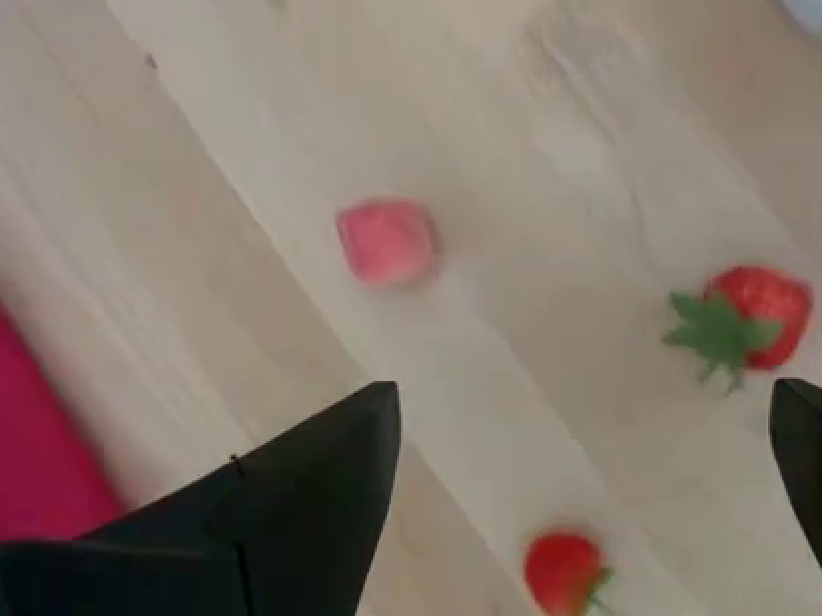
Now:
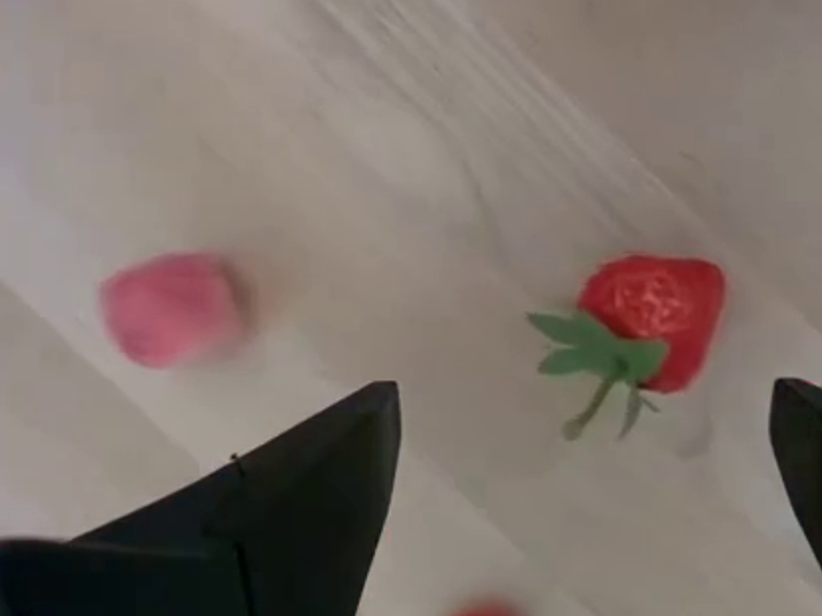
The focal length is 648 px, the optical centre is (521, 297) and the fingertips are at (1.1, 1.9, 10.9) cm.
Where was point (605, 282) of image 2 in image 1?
[726, 281]
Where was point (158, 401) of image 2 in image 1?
[347, 318]
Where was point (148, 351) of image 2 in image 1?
[374, 268]
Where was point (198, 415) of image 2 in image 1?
[376, 333]
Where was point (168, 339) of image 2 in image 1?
[390, 261]
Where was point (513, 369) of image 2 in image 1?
[632, 336]
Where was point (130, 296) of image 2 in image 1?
[370, 223]
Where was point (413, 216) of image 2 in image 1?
[579, 207]
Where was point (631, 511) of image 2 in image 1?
[704, 466]
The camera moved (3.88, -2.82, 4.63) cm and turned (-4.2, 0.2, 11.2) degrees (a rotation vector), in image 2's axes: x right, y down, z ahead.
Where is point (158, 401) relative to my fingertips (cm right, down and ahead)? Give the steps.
In image 1: (347, 318)
Lens distortion: small
Without the rotation = (347, 318) rotated by (4.2, -0.2, -11.2) degrees = (348, 304)
Disparity in x = 348 − 158 = 190 px
Pixels from centre = 348 − 521 = -173 px
Depth = (focal length × move right − pixels from centre × move ahead) / disparity = (648 × 3.88 − (-173) × 4.63) / 190 = (2514.24 − (-800.99)) / 190 = 3315.23 / 190 = 17.4 cm
Right of the camera = (x − centre x) × depth / focal length = (158 − 521) × 17.4 / 648 = -9.7 cm
Down from the camera = (y − centre y) × depth / focal length = (401 − 297) × 17.4 / 648 = 2.8 cm
Offset = (right, down, depth) − fingertips = (-9.7, 2.8, 17.4) − (1.1, 1.9, 10.9) = (-10.8, 0.9, 6.5) cm
Between the fingers? no
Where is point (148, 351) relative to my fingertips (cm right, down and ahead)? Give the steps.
In image 1: (374, 268)
Lens distortion: small
Without the rotation = (374, 268) rotated by (4.2, -0.2, -11.2) degrees = (363, 250)
Disparity in x = 363 − 148 = 215 px
Pixels from centre = 363 − 521 = -158 px
Depth = (focal length × move right − pixels from centre × move ahead) / disparity = (648 × 3.88 − (-158) × 4.63) / 215 = (2514.24 − (-731.54)) / 215 = 3245.78 / 215 = 15.1 cm
Right of the camera = (x − centre x) × depth / focal length = (148 − 521) × 15.1 / 648 = -8.7 cm
Down from the camera = (y − centre y) × depth / focal length = (351 − 297) × 15.1 / 648 = 1.3 cm
Offset = (right, down, depth) − fingertips = (-8.7, 1.3, 15.1) − (1.1, 1.9, 10.9) = (-9.8, -0.6, 4.2) cm
Between the fingers? no
